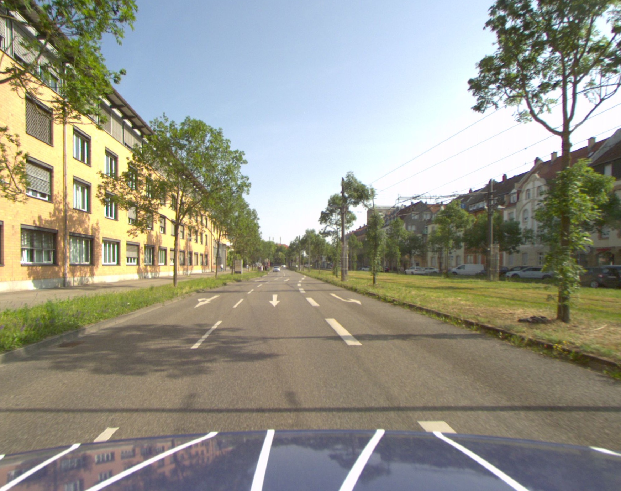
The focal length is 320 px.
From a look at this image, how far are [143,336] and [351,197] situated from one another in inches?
571

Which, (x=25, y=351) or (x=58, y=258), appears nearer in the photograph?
(x=25, y=351)

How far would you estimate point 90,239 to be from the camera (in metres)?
20.4

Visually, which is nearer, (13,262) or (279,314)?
(279,314)

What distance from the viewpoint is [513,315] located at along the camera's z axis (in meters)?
9.28

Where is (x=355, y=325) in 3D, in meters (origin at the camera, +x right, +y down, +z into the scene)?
(1.13, 2.12, 8.58)

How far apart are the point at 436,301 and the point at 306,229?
4714 centimetres

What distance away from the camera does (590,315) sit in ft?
31.6

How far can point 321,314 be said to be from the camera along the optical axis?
1047cm

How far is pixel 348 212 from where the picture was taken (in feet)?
88.8

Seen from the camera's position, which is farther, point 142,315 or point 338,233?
point 338,233

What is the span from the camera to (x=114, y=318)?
874 centimetres

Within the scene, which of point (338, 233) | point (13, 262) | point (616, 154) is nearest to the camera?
point (13, 262)

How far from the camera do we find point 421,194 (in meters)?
27.5

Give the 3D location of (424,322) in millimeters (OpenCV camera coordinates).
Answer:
(3042, 2123, 9152)

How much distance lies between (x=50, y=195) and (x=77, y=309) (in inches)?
457

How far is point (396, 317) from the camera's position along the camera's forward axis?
9843 millimetres

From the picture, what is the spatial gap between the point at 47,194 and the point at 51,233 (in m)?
2.12

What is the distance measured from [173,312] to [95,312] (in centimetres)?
289

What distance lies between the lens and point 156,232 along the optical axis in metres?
32.1

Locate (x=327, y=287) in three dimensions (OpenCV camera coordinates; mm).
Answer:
(1017, 2846, 22025)

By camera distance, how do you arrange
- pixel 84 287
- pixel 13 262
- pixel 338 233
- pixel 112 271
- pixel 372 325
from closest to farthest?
pixel 372 325
pixel 13 262
pixel 84 287
pixel 112 271
pixel 338 233

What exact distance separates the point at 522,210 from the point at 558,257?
180ft
